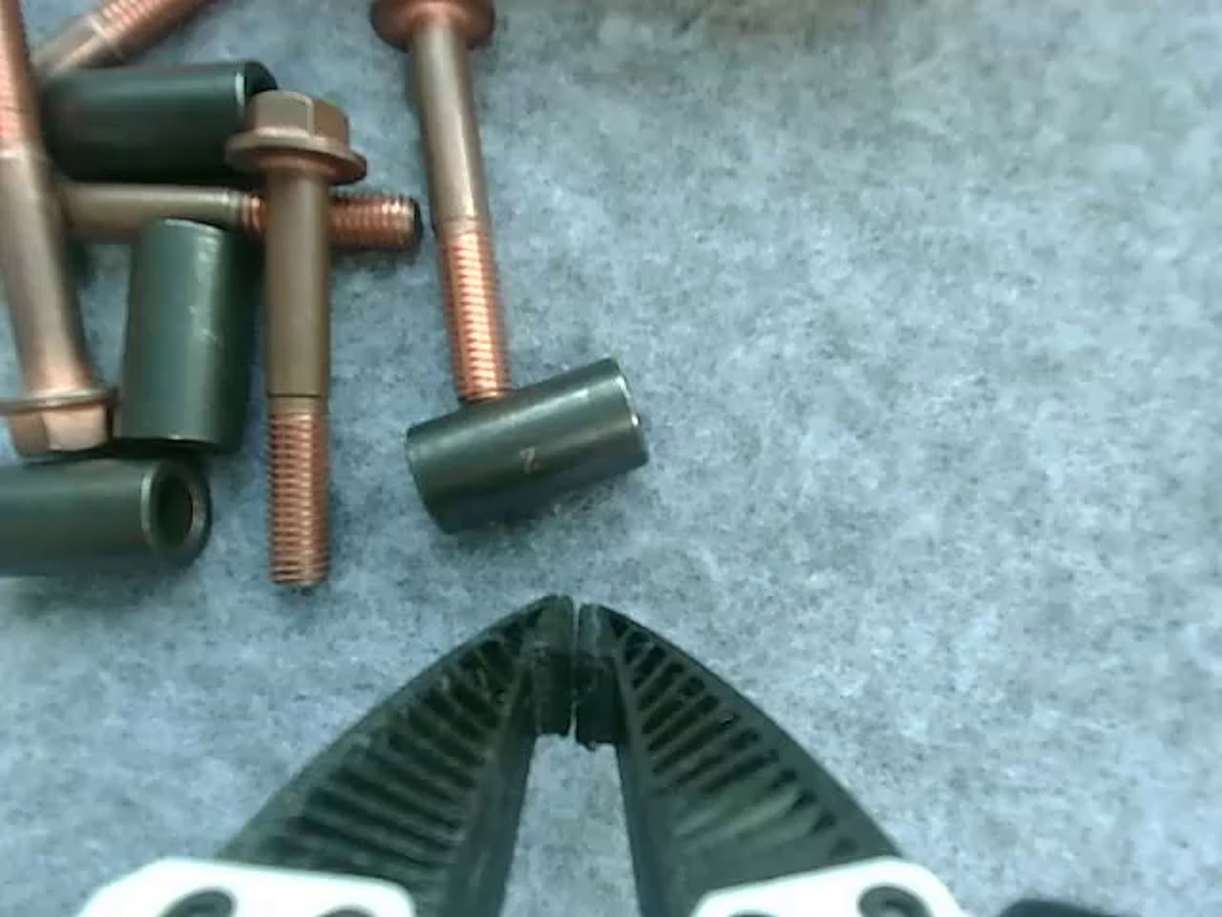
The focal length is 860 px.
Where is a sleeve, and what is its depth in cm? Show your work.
Pixel: (529, 449)
Opposite edges: (417, 488), (638, 413)
Size in the image = √((638 − 417)² + (488 − 413)²) = 233 px
True size ≈ 3.5 cm
Distance from the camera = focal length × true size ÷ size in the image = 860 × 3.5 ÷ 233 = 12.9 cm
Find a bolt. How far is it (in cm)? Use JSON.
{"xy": [455, 191], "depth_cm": 14.2}
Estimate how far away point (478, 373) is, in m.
0.14
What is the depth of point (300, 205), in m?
0.14
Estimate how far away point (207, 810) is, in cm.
13.8
